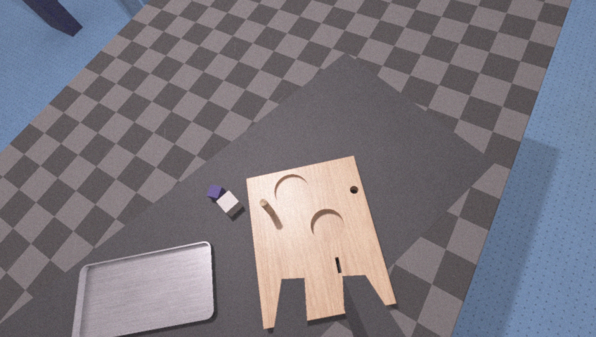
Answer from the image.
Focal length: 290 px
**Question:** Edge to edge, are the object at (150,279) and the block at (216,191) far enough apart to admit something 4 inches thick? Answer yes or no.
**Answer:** No.

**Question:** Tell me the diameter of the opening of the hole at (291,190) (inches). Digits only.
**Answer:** 2

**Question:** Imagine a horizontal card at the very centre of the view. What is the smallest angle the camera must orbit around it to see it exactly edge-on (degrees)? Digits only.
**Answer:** 66

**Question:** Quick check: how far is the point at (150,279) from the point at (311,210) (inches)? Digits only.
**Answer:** 9

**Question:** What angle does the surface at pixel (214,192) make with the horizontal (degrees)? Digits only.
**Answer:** 1

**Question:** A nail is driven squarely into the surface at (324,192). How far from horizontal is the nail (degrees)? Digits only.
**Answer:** 90

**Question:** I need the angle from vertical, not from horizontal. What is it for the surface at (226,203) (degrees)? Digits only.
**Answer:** 90

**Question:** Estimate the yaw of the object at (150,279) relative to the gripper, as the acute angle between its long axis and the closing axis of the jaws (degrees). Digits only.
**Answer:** 7

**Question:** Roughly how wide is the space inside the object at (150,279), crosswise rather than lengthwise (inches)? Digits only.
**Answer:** 4

